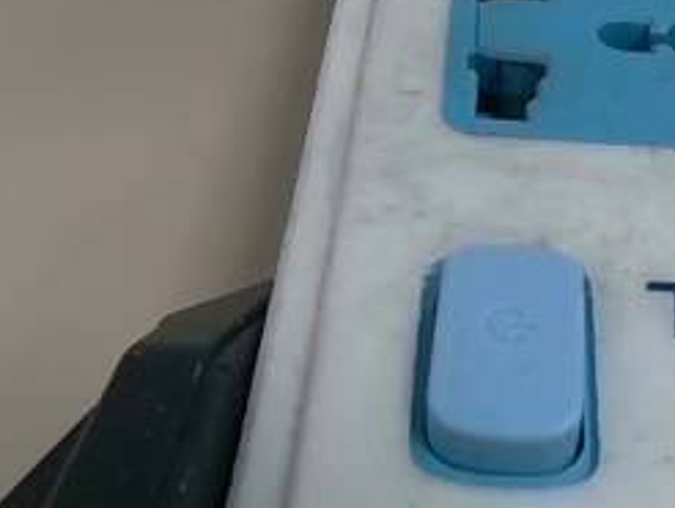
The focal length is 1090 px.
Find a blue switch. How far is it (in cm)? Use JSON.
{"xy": [506, 366], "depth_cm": 7.5}
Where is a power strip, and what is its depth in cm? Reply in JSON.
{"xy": [635, 484], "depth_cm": 7.2}
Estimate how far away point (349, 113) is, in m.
0.100
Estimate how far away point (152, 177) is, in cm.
13.8
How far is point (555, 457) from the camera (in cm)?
7.2
